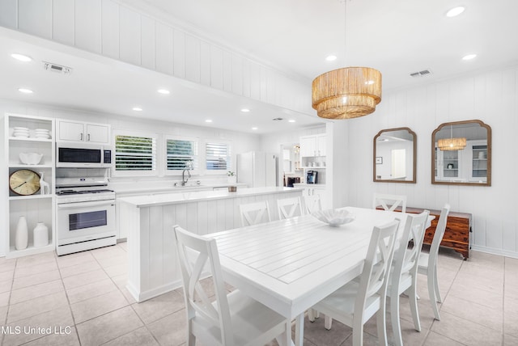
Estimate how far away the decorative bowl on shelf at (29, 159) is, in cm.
394.7
